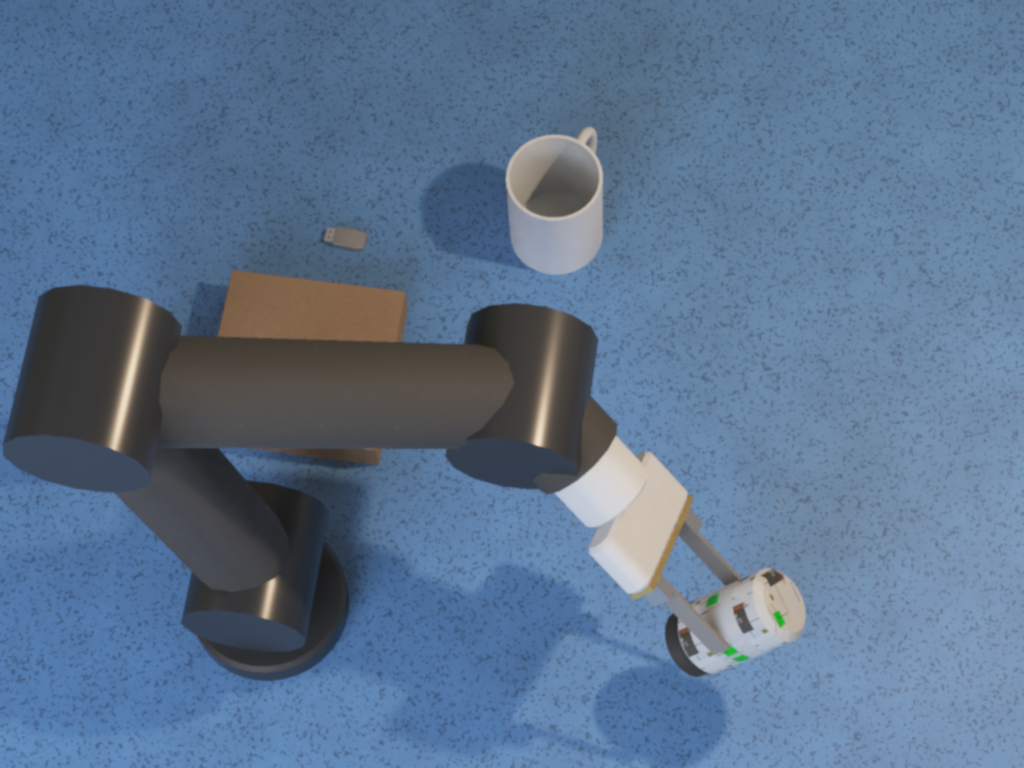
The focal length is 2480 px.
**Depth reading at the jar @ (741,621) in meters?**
2.03 m from the camera.

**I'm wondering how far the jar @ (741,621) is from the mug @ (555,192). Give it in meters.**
Roughly 0.53 m in a straight line.

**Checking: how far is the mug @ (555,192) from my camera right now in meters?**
Roughly 2.37 m from the viewpoint.

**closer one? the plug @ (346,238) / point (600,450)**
Pretty sure it's point (600,450).

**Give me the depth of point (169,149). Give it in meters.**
Maybe 2.41 m.

